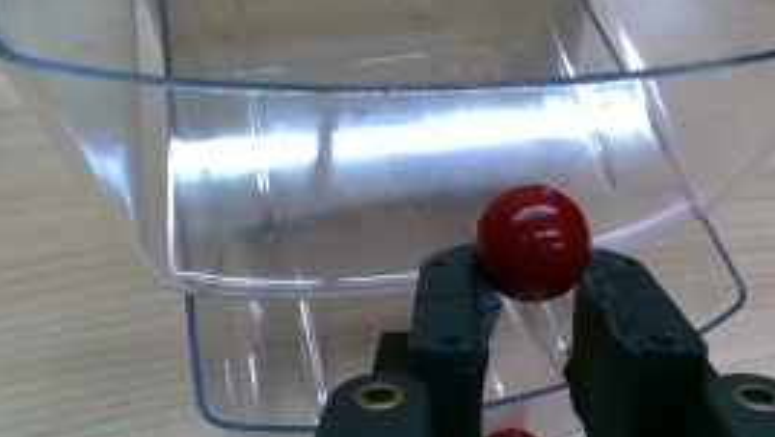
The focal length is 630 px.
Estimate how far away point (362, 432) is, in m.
0.067
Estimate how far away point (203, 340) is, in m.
0.199
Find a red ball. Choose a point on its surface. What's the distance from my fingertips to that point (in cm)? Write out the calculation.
Where the fingertips would meet: pixel (521, 301), depth ≈ 11.2 cm
Red ball: pixel (530, 227), depth ≈ 10.1 cm
Ahead = object depth - fingertip depth = 10.1 - 11.2 = -1.1 cm
Right of the fingertips ≈ 0.1 cm
Down from the fingertips ≈ -1.2 cm
Straight-line distance = sqrt(ahead^2 + right^2 + down^2) = sqrt((-1.1)^2 + 0.1^2 + (-1.2)^2) = 1.6 cm
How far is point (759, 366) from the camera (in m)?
0.208
